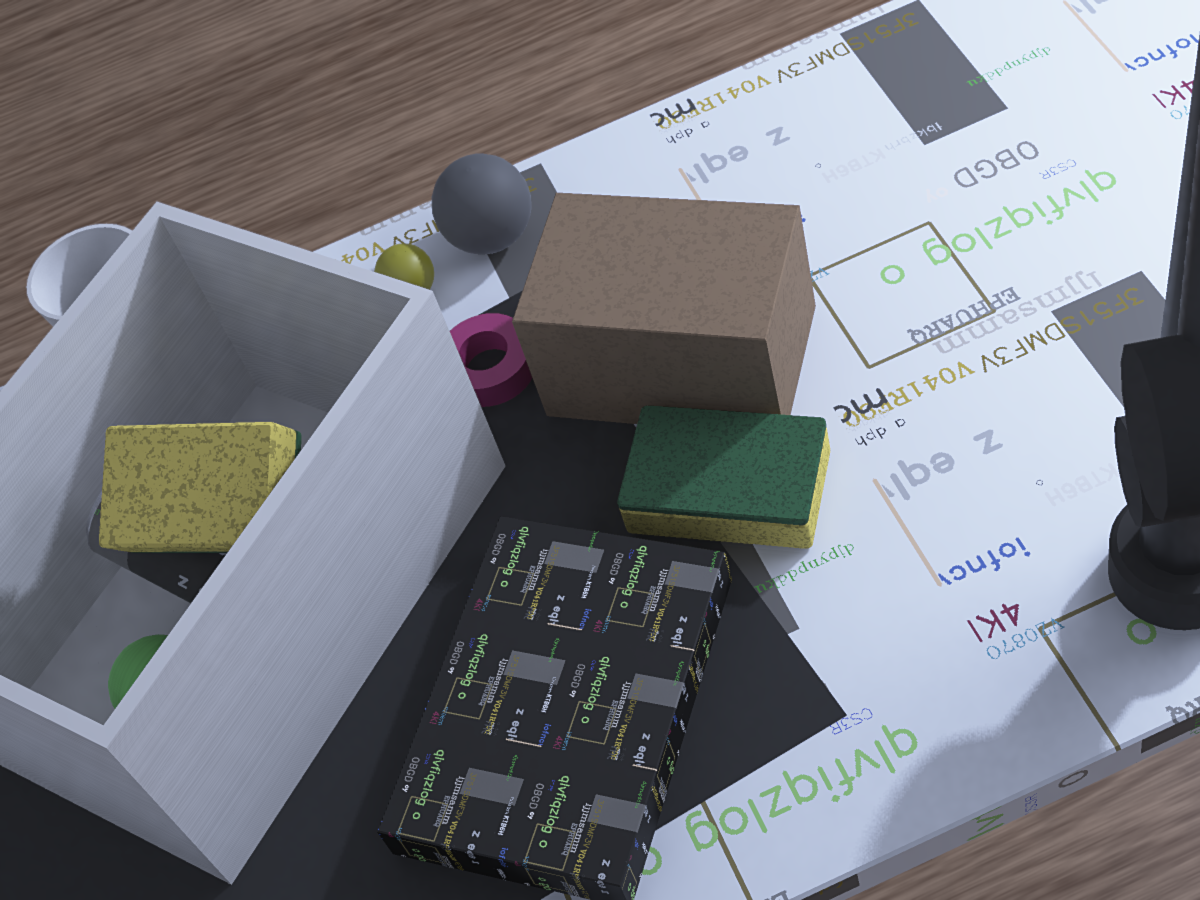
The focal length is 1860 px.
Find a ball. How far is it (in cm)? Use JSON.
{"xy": [406, 265], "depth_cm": 121.8}
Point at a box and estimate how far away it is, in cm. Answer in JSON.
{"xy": [666, 306], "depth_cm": 107.6}
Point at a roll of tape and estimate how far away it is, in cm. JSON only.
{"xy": [502, 374], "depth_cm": 117.1}
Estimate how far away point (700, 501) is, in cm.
107.1
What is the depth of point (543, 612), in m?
1.05
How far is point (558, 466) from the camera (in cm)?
114.5
